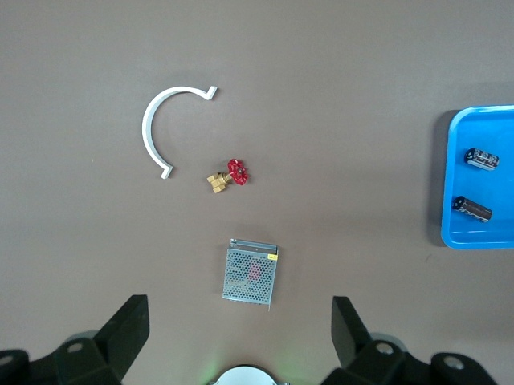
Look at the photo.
Which way should the end effector shift to line up with the red valve at (236, 166), left or right? left
Robot, how far forward along the approach axis is the red valve at (236, 166) from your fingertips? (Unit: cm) 42.0 cm
According to the camera on the gripper, do we move up or down to point at the red valve at (236, 166)? up
